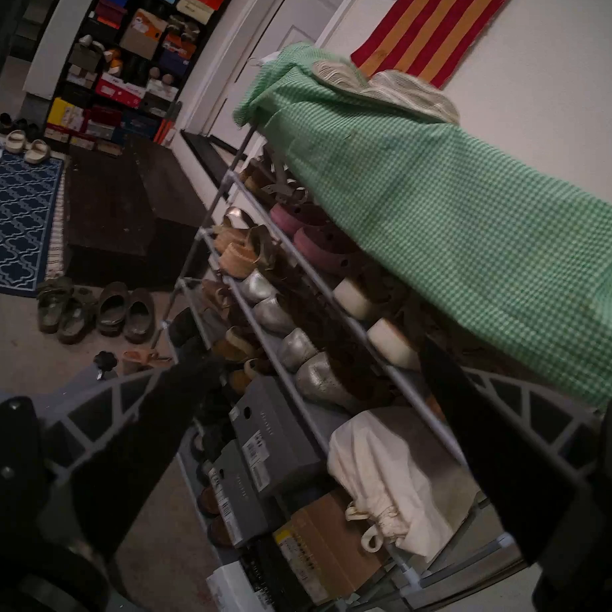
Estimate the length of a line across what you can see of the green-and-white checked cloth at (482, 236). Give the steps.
Physical size ≈ 18.0 cm
Edge pixels: (436, 306), (528, 167)
Apparent size = √((528 - 436)² + (306 - 167)²) = 167 px
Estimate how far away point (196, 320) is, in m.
0.804
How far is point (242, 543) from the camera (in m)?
0.543
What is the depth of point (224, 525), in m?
0.658
